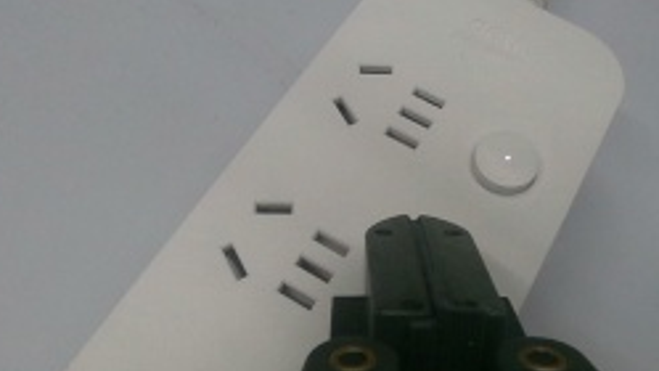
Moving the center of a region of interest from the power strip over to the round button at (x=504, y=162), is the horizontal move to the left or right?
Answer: Right
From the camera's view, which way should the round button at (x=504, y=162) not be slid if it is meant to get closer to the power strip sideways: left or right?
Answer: Right
